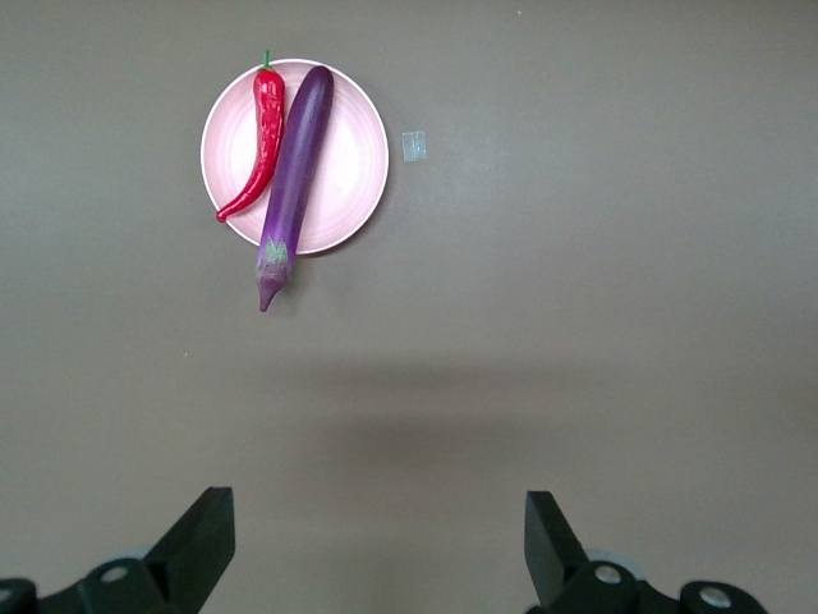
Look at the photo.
What is the up/down distance the TCP must travel in the tool frame to align with the small pale scrap at (413, 140)?
A: down 21.5 cm B: up 21.5 cm
B
How far forward along the tool axis does the eggplant at (304, 128) sit relative to the gripper's fingertips?
A: 35.1 cm B: 53.6 cm
A
How far does the hand have to reach forward to get level with the pink plate at (353, 165)?
A: 21.3 cm B: 38.5 cm
B
How much should the claw move across and up or down to aim at the pink plate at (353, 165)?
A: right 5.4 cm and down 18.7 cm B: right 5.4 cm and up 18.7 cm C: left 5.4 cm and up 18.7 cm D: left 5.4 cm and down 18.7 cm
C
How far is the small pale scrap at (413, 140) displaced sideways from the gripper fingers?
right 1.0 cm
How deep is the small pale scrap at (413, 140) relative to the fingertips, in the gripper's pointing direction?
A: 16.7 cm B: 25.5 cm C: 38.9 cm
C
Is the eggplant at (304, 128) left or right of the gripper, and by how much?
A: right 9.9 cm B: left 9.9 cm
B
